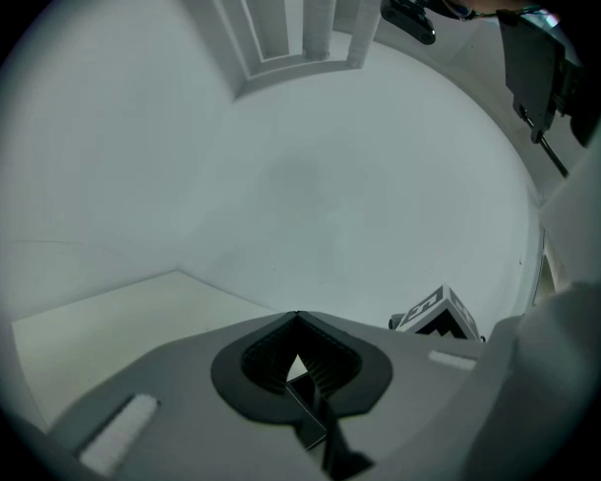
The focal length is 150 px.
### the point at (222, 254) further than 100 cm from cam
No

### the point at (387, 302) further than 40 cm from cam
Yes

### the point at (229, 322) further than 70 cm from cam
No

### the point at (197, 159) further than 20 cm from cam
Yes

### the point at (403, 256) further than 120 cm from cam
No

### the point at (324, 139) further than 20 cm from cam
Yes

